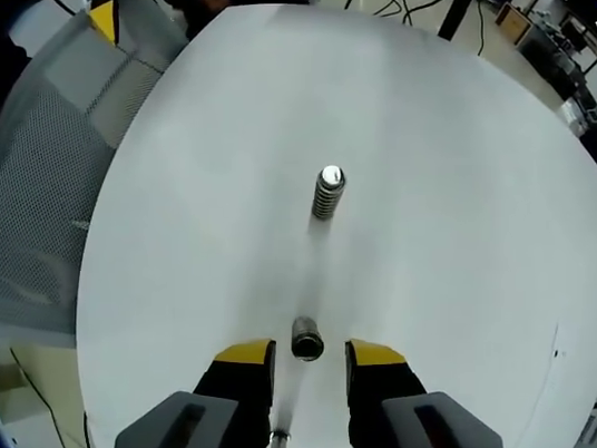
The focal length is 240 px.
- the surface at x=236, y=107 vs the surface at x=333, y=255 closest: The surface at x=333, y=255
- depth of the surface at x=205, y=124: 0.196 meters
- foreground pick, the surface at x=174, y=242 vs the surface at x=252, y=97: The surface at x=174, y=242
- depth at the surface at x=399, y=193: 0.177 meters
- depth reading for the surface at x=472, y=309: 0.152 meters
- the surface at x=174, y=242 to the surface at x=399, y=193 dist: 0.183 meters
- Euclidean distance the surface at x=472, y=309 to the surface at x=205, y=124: 0.292 meters
